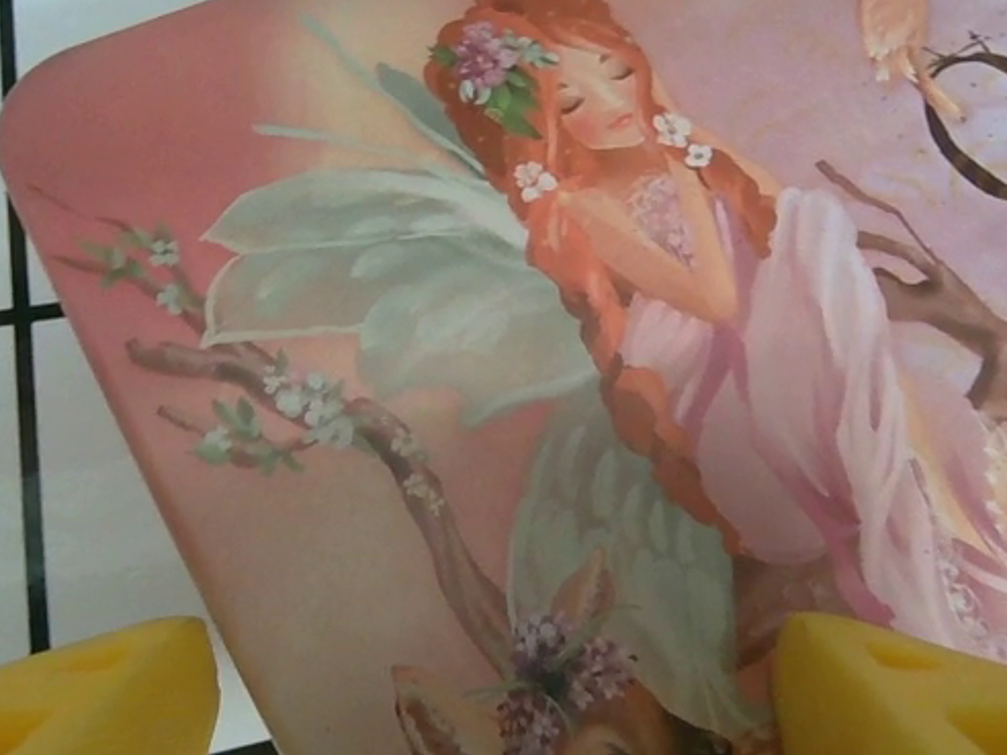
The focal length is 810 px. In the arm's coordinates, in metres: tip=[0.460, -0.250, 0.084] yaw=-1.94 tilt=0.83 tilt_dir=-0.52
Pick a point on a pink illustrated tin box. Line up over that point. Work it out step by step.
Pink illustrated tin box: pixel (240, 481)
Spot straight below the gripper: (493, 657)
Offset right in the image ~ -0.030 m
Offset up in the image ~ 0.019 m
Image right, in the arm's axes = (cos(yaw), sin(yaw)) = (cos(-1.94), sin(-1.94)) = (-0.361, -0.933)
Image up, in the arm's axes = (-sin(yaw), cos(yaw)) = (0.933, -0.361)
Move = offset right * image right + offset up * image up = -0.030 * (-0.361, -0.933) + 0.019 * (0.933, -0.361) = (0.029, 0.021) m
Goal = tip + move = (0.460, -0.250) + (0.029, 0.021) = (0.489, -0.229) m
Length of the move = sqrt(0.029**2 + 0.021**2) = 0.036 m
Lined up before the move (within 0.02 m)? 0.036 >= 0.02, so no
